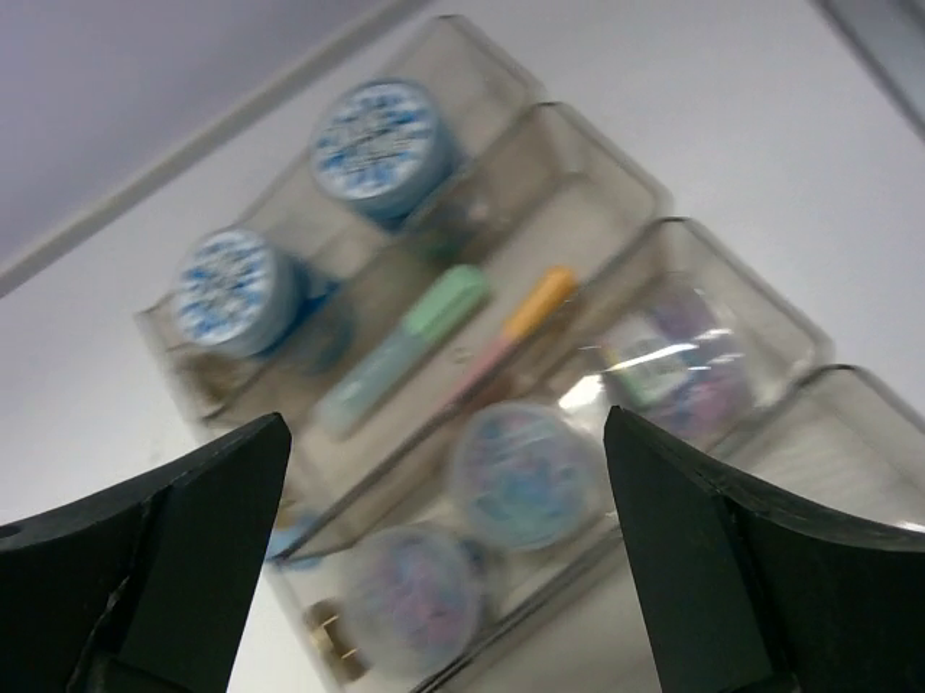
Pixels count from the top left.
> How far in front of the end effector tip, along its axis, is the green stick at <405, 354>, in cm? Answer in JSON.
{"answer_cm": 10.9}
> How far is it, along the gripper's heading, from the fingertips to the orange stick at <523, 324>, in cm? Answer in JSON.
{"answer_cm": 10.2}
> L/R offset to the green stick at <405, 354> from the tips, in cm? Answer in JSON. Use signs: + is left.
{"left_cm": 2.5}
> Estimate the camera's range to the jars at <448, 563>. [cm] Answer in JSON.
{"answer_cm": 23.0}
> The orange stick at <523, 324> sits on which side of the fingers, left or right? Answer in JSON.
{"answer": "right"}
